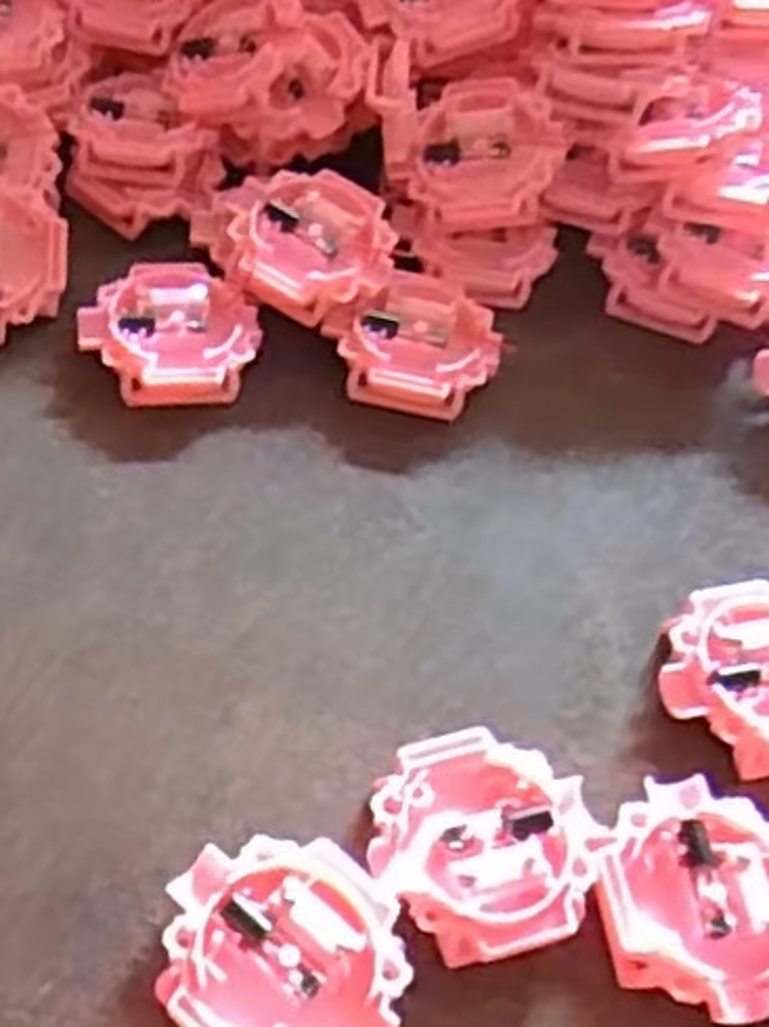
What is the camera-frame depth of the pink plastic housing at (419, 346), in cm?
39.3
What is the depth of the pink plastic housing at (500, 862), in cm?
29.8
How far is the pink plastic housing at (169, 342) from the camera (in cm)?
38.8
